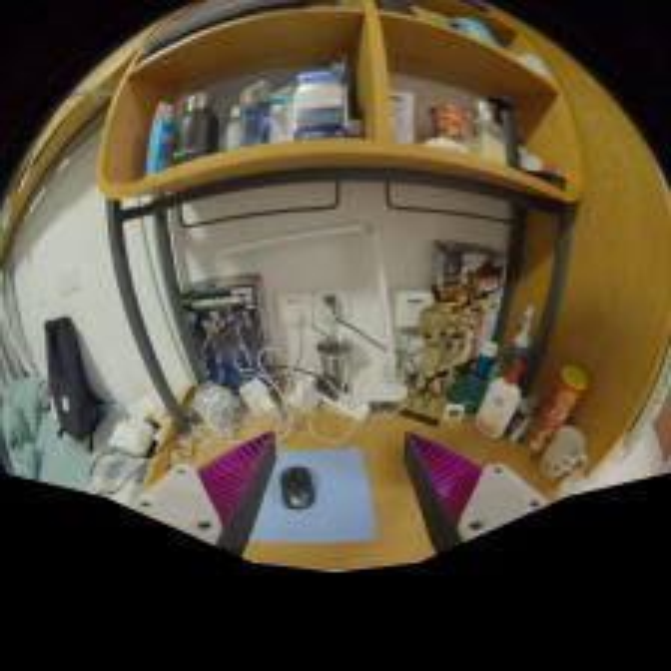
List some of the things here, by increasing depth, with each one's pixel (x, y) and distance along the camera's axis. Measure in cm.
1. black computer mouse: [298, 492]; 38.8 cm
2. blue mouse pad: [342, 510]; 39.3 cm
3. white bottle: [501, 399]; 45.2 cm
4. white power strip: [348, 405]; 58.6 cm
5. gold robot figurine: [435, 360]; 59.3 cm
6. white desk lamp: [369, 384]; 66.9 cm

